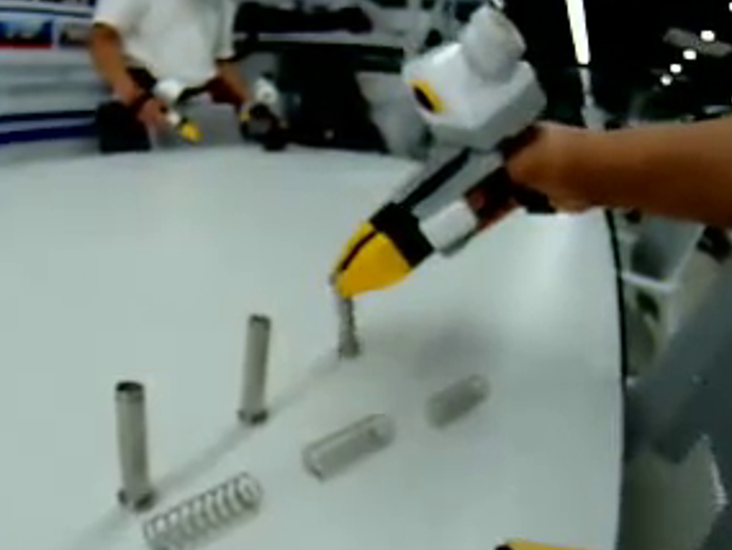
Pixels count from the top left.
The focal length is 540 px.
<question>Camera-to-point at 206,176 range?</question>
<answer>~103.5 cm</answer>
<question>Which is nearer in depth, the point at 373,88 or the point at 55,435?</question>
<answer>the point at 55,435</answer>
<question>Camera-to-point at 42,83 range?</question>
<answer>~202.6 cm</answer>
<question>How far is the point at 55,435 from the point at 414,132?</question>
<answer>~216.1 cm</answer>
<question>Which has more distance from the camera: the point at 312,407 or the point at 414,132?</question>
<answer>the point at 414,132</answer>
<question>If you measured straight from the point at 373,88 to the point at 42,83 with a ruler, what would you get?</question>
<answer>~147.2 cm</answer>
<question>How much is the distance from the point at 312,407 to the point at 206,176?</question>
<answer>~83.2 cm</answer>
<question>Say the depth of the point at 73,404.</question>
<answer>~25.6 cm</answer>
